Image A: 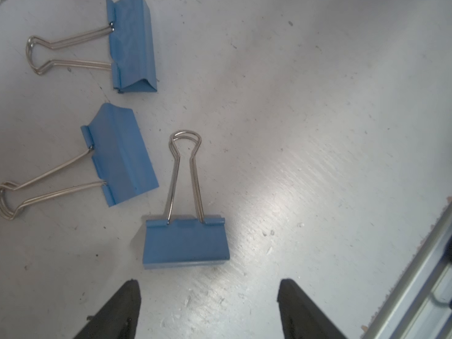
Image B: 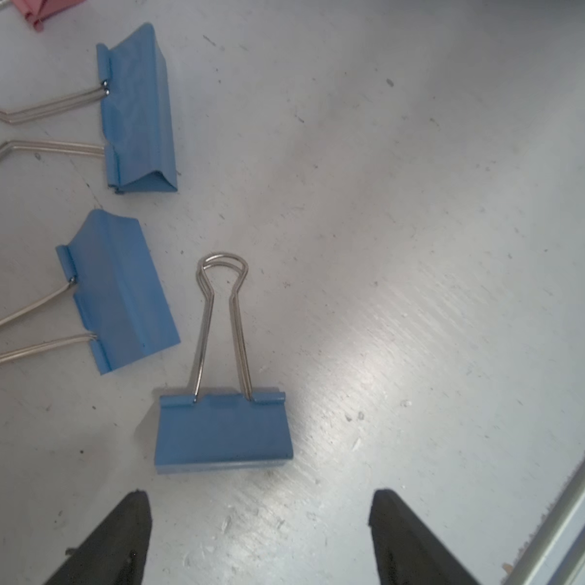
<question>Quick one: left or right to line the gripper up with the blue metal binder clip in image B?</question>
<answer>Left.</answer>
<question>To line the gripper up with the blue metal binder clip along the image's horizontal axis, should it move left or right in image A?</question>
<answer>Left.</answer>
